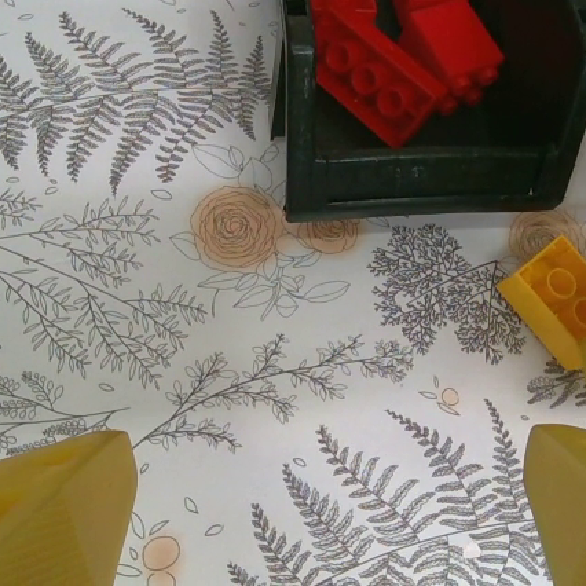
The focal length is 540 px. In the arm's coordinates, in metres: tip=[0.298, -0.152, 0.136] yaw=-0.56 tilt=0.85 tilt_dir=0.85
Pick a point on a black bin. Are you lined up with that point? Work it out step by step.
Black bin: at (502, 153)
Going straight down, the gripper lands at: (274, 465)
Offset right in the image ≈ 0.087 m
Offset up in the image ≈ 0.116 m
Image right, in the arm's axes = (cos(yaw), sin(yaw)) = (cos(-0.56), sin(-0.56)) = (0.847, -0.531)
Image up, in the arm's axes = (-sin(yaw), cos(yaw)) = (0.531, 0.847)
Move = offset right × image right + offset up × image up = 0.087 × (0.847, -0.531) + 0.116 × (0.531, 0.847) = (0.135, 0.052) m
Goal = tip + move = (0.298, -0.152) + (0.135, 0.052) = (0.433, -0.100) m
Length of the move = √(0.135² + 0.052²) = 0.145 m
Lined up (within 0.02 m)? 0.145 ≥ 0.02, so no
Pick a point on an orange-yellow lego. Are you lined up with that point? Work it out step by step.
Orange-yellow lego: at (557, 293)
Going straight down, the gripper lands at: (274, 465)
Offset right in the image ≈ 0.116 m
Offset up in the image ≈ 0.066 m
Image right, in the arm's axes = (cos(yaw), sin(yaw)) = (cos(-0.56), sin(-0.56)) = (0.847, -0.531)
Image up, in the arm's axes = (-sin(yaw), cos(yaw)) = (0.531, 0.847)
Move = offset right × image right + offset up × image up = 0.116 × (0.847, -0.531) + 0.066 × (0.531, 0.847) = (0.133, -0.006) m
Goal = tip + move = (0.298, -0.152) + (0.133, -0.006) = (0.431, -0.158) m
Length of the move = √(0.133² + (-0.006)²) = 0.133 m
Lined up (within 0.02 m)? 0.133 ≥ 0.02, so no
